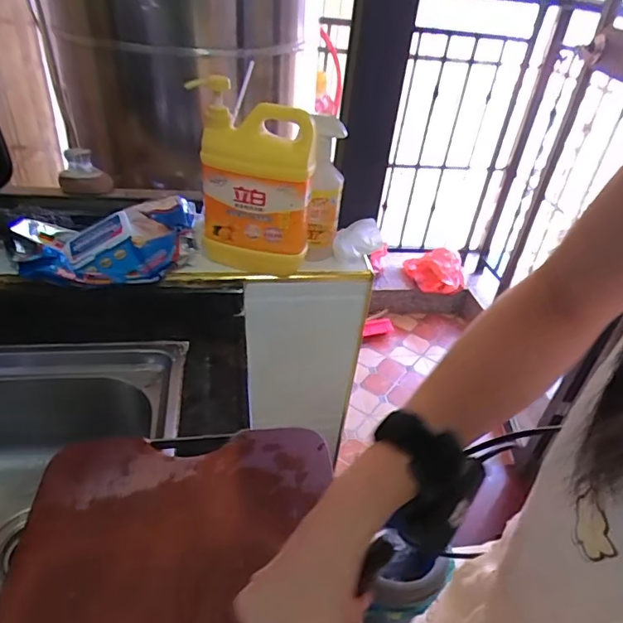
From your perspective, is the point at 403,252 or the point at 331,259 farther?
the point at 403,252

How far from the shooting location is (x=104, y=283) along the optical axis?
663mm

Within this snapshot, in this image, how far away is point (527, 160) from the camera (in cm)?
209.6

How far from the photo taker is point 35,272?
634 millimetres

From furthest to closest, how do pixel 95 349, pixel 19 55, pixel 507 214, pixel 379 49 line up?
1. pixel 507 214
2. pixel 19 55
3. pixel 379 49
4. pixel 95 349

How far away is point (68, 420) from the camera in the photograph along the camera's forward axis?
0.69m

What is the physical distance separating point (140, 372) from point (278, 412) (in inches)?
11.71

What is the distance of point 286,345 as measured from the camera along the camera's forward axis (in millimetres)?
798

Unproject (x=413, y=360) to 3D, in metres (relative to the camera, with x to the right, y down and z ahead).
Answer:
(0.416, 0.200, 2.003)

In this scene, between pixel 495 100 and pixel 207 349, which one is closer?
pixel 207 349

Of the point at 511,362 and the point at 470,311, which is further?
the point at 470,311

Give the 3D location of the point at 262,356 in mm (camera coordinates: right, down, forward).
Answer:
(-80, 73, 798)

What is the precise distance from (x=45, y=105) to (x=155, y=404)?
5.023 feet

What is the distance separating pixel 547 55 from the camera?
213.3 centimetres

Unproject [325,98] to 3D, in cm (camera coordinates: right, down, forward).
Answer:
(4.8, -75.3, 173.9)

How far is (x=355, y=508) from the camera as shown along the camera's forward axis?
0.29 m

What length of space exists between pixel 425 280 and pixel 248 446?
1.79m

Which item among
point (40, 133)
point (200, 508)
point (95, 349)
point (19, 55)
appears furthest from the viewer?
point (40, 133)

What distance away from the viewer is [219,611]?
0.38 m

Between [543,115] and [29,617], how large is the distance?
2275 millimetres

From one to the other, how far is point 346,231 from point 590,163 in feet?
4.33

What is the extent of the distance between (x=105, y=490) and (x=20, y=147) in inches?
77.98

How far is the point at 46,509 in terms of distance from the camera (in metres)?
0.45
